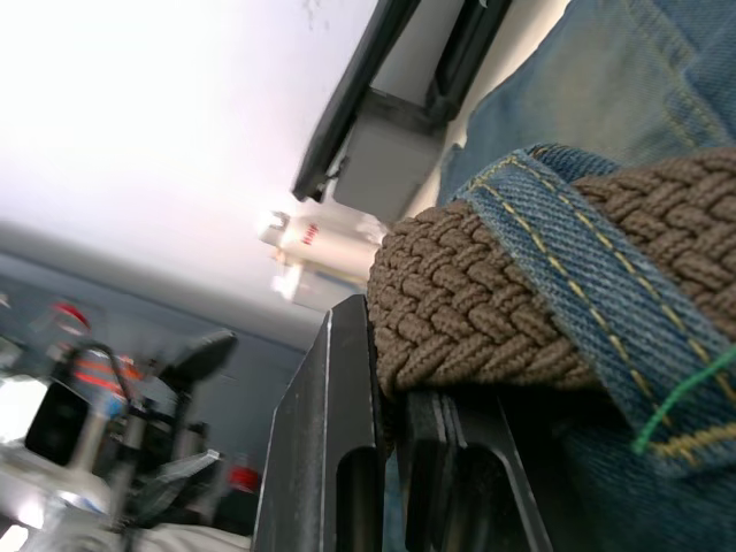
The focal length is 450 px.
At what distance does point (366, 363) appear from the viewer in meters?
0.065

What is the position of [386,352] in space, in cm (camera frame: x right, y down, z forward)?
(0.3, 1.2, 6.6)

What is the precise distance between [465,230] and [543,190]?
13mm

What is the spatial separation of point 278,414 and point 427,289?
29mm

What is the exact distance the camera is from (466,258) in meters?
0.066

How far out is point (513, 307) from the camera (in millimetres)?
61

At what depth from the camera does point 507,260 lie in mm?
63

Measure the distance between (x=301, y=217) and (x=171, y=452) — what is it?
0.641 m

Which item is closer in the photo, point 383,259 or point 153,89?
point 383,259

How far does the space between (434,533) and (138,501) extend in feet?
0.823

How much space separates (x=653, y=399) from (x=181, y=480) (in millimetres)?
271

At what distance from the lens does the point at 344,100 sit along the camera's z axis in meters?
0.628

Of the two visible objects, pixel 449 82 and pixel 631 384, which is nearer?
pixel 631 384

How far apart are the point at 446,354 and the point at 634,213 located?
3.3 centimetres

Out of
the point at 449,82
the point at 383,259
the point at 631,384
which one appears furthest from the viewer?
the point at 449,82

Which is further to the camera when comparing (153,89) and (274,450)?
(153,89)

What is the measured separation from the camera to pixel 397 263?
0.242ft

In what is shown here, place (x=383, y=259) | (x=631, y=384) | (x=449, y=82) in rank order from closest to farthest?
1. (x=631, y=384)
2. (x=383, y=259)
3. (x=449, y=82)

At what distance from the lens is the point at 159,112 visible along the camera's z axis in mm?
835

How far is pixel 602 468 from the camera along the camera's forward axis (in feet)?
0.209

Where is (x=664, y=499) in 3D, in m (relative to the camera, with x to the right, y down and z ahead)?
(0.041, 0.031, 0.061)

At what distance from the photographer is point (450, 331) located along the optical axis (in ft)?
0.203

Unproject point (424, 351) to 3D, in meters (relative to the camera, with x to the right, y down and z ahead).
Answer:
(0.008, 0.011, 0.062)
